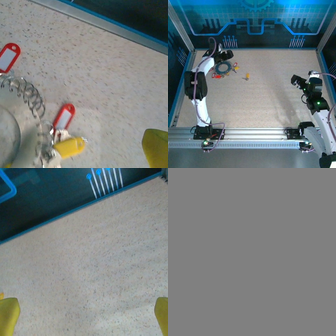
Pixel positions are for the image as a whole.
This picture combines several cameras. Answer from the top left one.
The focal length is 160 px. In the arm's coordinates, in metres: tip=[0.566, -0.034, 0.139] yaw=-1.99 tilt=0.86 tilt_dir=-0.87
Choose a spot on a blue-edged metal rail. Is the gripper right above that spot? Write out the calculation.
Blue-edged metal rail: pixel (103, 21)
Going straight down, the gripper lands at: (23, 129)
Error right in the picture ≈ 0.141 m
Error up in the picture ≈ 0.203 m
Picture right, in the arm's axes = (cos(yaw), sin(yaw)) = (cos(-1.99), sin(-1.99)) = (-0.407, -0.913)
Picture up, in the arm's axes = (-sin(yaw), cos(yaw)) = (0.913, -0.407)
Move = error right · picture right + error up · picture up = 0.141 · (-0.407, -0.913) + 0.203 · (0.913, -0.407) = (0.128, -0.211) m
Goal = tip + move = (0.566, -0.034) + (0.128, -0.211) = (0.694, -0.245) m
Distance to move = √(0.128² + (-0.211)²) = 0.247 m
Lined up (within 0.02 m)? 0.247 ≥ 0.02, so no
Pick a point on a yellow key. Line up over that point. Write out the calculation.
Yellow key: pixel (69, 147)
Going straight down, the gripper lands at: (23, 129)
Error right in the picture ≈ 0.063 m
Error up in the picture ≈ -0.024 m
Picture right, in the arm's axes = (cos(yaw), sin(yaw)) = (cos(-1.99), sin(-1.99)) = (-0.407, -0.913)
Picture up, in the arm's axes = (-sin(yaw), cos(yaw)) = (0.913, -0.407)
Move = error right · picture right + error up · picture up = 0.063 · (-0.407, -0.913) + (-0.024) · (0.913, -0.407) = (-0.048, -0.048) m
Goal = tip + move = (0.566, -0.034) + (-0.048, -0.048) = (0.518, -0.082) m
Distance to move = √((-0.048)² + (-0.048)²) = 0.068 m
Already lined up (within 0.02 m)? 0.068 ≥ 0.02, so no
